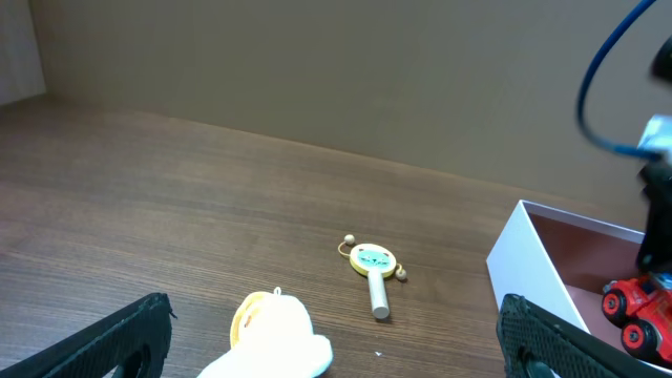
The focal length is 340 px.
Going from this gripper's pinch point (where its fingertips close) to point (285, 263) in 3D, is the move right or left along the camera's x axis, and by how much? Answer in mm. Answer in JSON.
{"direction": "left", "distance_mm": 53}

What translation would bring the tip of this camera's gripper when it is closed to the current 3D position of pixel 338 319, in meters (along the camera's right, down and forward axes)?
(0.001, 0.081, 0.205)

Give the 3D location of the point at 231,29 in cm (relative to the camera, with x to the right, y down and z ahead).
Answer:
(-16.9, -25.3, 53.6)

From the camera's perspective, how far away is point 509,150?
0.602 m

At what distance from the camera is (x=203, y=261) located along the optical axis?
0.328 meters

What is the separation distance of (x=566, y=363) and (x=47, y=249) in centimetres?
38.9

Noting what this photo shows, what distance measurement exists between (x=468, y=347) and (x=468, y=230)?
0.200m

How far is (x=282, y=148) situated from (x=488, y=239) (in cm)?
35.1

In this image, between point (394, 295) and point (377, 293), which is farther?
point (394, 295)

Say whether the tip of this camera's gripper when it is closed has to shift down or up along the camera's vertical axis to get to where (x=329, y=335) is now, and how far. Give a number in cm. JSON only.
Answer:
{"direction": "down", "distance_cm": 8.8}

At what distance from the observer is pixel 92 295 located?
10.76 inches

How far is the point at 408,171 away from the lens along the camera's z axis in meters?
0.599

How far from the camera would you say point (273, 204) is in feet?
1.434

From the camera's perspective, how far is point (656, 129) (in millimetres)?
330

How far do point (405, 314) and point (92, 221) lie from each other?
0.329m

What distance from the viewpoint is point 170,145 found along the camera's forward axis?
0.518 metres

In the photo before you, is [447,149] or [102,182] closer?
[102,182]

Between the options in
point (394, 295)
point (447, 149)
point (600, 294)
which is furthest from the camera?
point (447, 149)

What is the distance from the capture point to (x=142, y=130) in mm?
542

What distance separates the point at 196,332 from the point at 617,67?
2.206ft

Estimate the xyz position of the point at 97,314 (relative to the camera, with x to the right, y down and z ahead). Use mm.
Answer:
(-186, 96, 260)

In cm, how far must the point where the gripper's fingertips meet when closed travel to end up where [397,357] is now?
21.6

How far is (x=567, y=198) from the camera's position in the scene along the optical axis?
24.96 inches

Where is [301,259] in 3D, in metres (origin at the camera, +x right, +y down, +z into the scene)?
(-0.038, 0.073, 0.358)

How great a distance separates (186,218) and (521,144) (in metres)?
0.548

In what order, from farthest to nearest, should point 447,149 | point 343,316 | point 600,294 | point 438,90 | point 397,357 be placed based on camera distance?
point 447,149 → point 438,90 → point 600,294 → point 343,316 → point 397,357

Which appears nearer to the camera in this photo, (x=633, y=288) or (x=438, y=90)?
(x=633, y=288)
